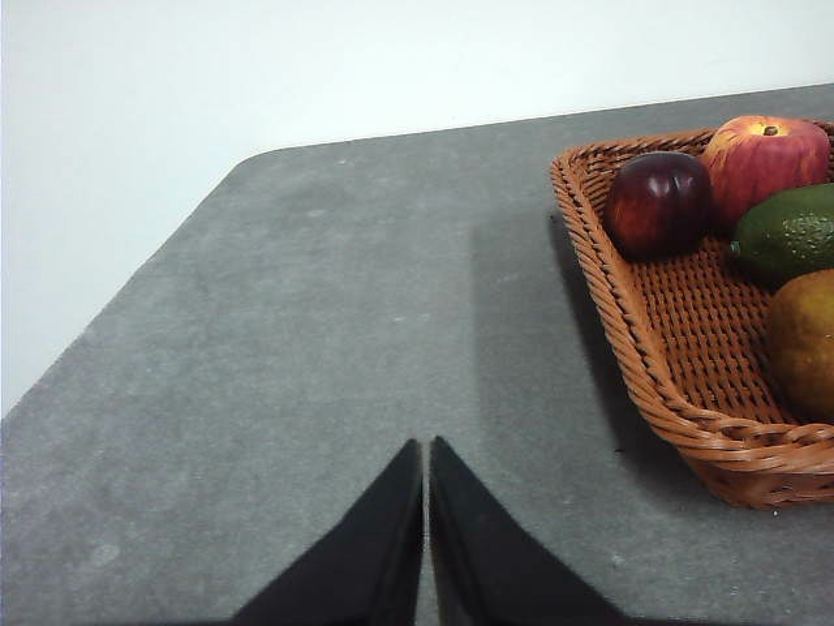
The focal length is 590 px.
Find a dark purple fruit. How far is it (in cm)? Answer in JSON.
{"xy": [658, 198], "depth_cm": 34.0}
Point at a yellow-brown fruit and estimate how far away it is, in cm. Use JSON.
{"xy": [802, 342], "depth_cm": 23.6}
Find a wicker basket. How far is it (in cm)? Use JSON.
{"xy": [626, 300], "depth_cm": 25.8}
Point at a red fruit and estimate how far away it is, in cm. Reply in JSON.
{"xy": [765, 157], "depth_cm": 33.6}
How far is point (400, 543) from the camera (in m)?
0.088
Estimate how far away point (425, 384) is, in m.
0.320
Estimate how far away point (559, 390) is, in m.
0.301
